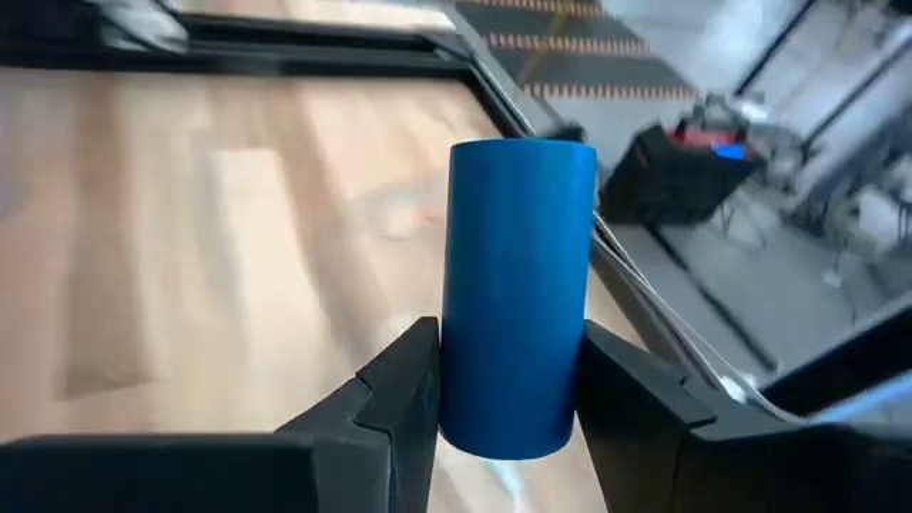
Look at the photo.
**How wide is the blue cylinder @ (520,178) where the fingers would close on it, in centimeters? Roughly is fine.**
around 3cm

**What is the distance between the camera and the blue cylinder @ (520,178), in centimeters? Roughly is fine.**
around 9cm

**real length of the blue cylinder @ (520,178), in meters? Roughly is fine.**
around 0.06m

